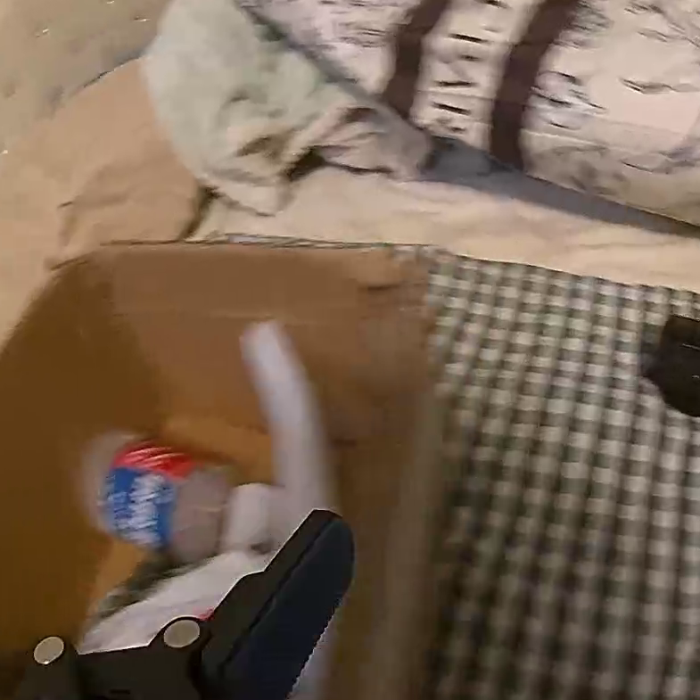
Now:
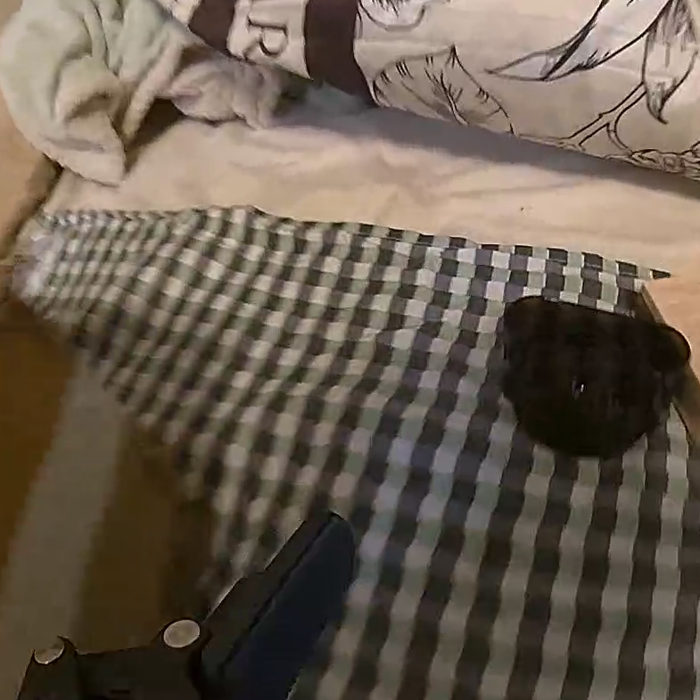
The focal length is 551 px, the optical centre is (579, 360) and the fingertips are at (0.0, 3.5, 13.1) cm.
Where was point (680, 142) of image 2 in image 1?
out of view
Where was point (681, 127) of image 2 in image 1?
out of view
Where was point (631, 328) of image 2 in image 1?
out of view
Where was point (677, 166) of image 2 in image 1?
out of view
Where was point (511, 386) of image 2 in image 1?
[652, 372]
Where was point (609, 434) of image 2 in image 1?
out of view
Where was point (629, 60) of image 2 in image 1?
out of view
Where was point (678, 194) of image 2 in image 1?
out of view
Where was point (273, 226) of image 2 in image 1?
[455, 261]
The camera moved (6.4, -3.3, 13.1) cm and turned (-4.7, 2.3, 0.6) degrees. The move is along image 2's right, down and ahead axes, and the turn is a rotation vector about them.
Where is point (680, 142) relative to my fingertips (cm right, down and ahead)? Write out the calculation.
Same point in image 1: out of view, so can't triangulate
Depth by eye ≈ 27.5 cm
Right of the camera ≈ 5.4 cm
Down from the camera ≈ -11.7 cm
Offset = (right, down, depth) − fingertips = (5.4, -11.7, 27.5) − (0.0, 3.5, 13.1) = (5.4, -15.2, 14.4) cm
Would closing now pinch that exact spot? no
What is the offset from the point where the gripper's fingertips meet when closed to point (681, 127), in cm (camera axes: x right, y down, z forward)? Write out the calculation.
Same point in image 1: out of view, so can't triangulate
Depth by eye ≈ 26.6 cm
Right of the camera ≈ 5.3 cm
Down from the camera ≈ -12.2 cm
Offset = (right, down, depth) − fingertips = (5.3, -12.2, 26.6) − (0.0, 3.5, 13.1) = (5.3, -15.7, 13.5) cm
Would closing now pinch that exact spot? no
